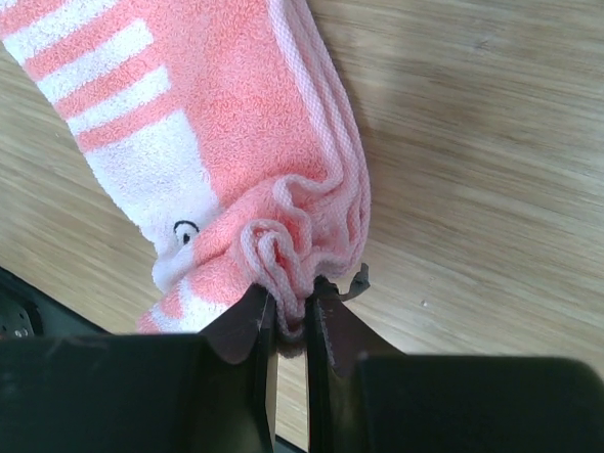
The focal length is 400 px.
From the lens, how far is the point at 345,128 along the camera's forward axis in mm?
132

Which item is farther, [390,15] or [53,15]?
[53,15]

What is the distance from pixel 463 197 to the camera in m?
0.138

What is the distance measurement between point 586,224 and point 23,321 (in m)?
0.422

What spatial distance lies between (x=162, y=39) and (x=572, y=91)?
0.442 ft

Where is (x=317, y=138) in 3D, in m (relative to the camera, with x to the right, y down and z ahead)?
(0.005, -0.029, 0.133)

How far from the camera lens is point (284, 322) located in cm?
11.0

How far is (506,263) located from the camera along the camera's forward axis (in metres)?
0.141

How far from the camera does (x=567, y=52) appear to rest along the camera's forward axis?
0.109 meters

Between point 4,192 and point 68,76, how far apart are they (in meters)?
0.180

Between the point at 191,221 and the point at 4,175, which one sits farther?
the point at 4,175

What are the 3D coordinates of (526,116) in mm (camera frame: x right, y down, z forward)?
(67, -33, 119)

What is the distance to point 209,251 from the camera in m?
0.157

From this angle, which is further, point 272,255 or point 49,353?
point 272,255

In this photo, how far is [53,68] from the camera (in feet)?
0.533

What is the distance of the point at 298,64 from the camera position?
0.128 metres

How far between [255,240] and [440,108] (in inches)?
2.89
